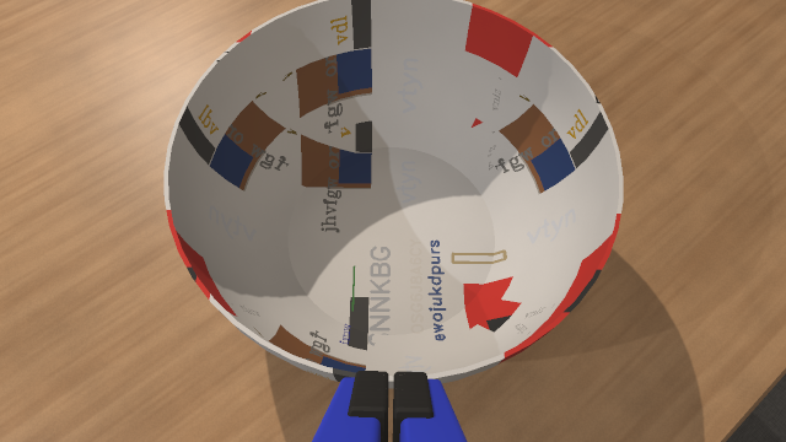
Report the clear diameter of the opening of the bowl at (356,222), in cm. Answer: approx. 16 cm
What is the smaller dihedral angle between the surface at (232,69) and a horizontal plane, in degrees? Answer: approx. 87 deg
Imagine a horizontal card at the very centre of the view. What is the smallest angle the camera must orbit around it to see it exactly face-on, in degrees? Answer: approx. 27 deg
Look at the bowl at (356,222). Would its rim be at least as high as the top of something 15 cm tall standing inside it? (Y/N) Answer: N
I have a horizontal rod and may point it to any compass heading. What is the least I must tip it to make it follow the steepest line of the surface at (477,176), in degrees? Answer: approx. 44 deg
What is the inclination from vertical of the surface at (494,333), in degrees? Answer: approx. 32 deg
